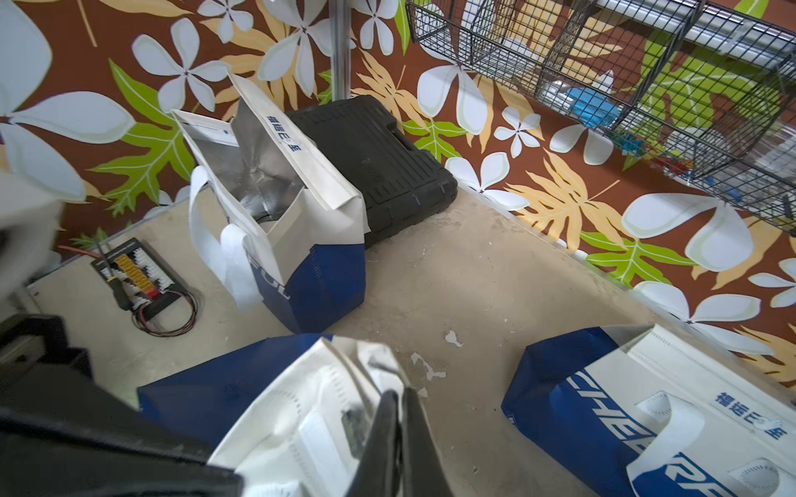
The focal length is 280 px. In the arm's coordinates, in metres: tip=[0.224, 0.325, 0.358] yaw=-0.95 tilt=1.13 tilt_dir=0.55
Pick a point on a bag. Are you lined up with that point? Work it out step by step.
Bag: at (653, 415)
Going straight down, the gripper lands at: (357, 459)
Gap right in the image ≈ 0.263 m
Gap up in the image ≈ 0.027 m
Image right, in the arm's axes = (cos(yaw), sin(yaw)) = (cos(-0.95), sin(-0.95)) = (0.582, -0.813)
Image up, in the arm's axes = (-sin(yaw), cos(yaw)) = (0.813, 0.582)
Move = gap right * image right + gap up * image up = 0.263 * (0.582, -0.813) + 0.027 * (0.813, 0.582) = (0.175, -0.198) m
New position = tip + move = (0.224, 0.325) + (0.175, -0.198) = (0.399, 0.127) m
Distance to move = sqrt(0.175^2 + (-0.198)^2) = 0.264 m
Lined up (within 0.02 m)? 0.264 >= 0.02, so no
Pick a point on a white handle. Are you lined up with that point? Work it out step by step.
White handle: at (241, 285)
Going straight down, the gripper lands at: (357, 459)
Gap right in the image ≈ -0.145 m
Gap up in the image ≈ 0.134 m
Image right, in the arm's axes = (cos(yaw), sin(yaw)) = (cos(-0.95), sin(-0.95)) = (0.582, -0.813)
Image up, in the arm's axes = (-sin(yaw), cos(yaw)) = (0.813, 0.582)
Move = gap right * image right + gap up * image up = -0.145 * (0.582, -0.813) + 0.134 * (0.813, 0.582) = (0.025, 0.196) m
New position = tip + move = (0.224, 0.325) + (0.025, 0.196) = (0.249, 0.521) m
Distance to move = sqrt(0.025^2 + 0.196^2) = 0.198 m
Lined up (within 0.02 m)? 0.198 >= 0.02, so no
